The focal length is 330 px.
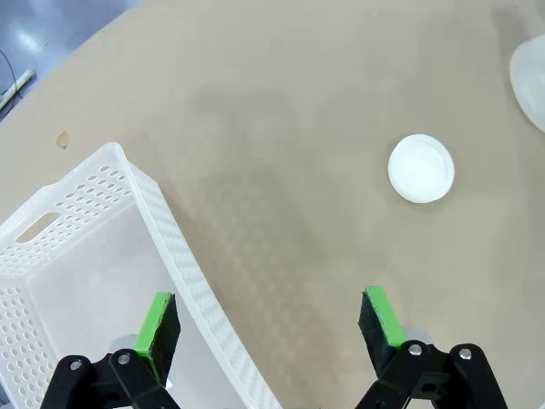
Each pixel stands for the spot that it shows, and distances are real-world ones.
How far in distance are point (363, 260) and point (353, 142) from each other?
9.2 cm

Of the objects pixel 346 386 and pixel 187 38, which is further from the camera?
pixel 187 38

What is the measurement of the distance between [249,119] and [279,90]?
36 millimetres

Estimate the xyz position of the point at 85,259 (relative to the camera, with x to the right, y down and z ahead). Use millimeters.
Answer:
(-167, 49, 259)

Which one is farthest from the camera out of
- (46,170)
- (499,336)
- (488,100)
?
(46,170)

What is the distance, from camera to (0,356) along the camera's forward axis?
18.9 cm

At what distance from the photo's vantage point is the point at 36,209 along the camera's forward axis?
0.194m

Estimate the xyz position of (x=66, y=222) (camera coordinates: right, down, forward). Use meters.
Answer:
(-0.166, 0.015, 0.230)

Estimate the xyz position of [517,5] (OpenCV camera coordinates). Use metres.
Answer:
(0.291, -0.236, 0.259)

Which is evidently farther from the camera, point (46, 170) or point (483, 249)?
point (46, 170)

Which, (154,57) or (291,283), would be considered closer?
(291,283)

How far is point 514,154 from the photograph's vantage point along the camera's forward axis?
0.239m

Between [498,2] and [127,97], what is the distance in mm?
417

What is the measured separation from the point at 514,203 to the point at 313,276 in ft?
0.617

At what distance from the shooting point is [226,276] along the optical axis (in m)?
0.249

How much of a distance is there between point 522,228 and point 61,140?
1.449ft

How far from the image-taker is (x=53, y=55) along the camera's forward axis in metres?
1.320

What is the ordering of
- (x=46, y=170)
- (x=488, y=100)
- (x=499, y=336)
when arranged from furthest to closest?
(x=46, y=170)
(x=488, y=100)
(x=499, y=336)

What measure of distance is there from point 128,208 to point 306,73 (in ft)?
0.622

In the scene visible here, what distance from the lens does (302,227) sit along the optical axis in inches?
9.78

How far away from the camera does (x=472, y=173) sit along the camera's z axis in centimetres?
24.1

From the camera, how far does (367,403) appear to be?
7.0cm

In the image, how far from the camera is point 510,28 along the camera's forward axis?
10.04 inches
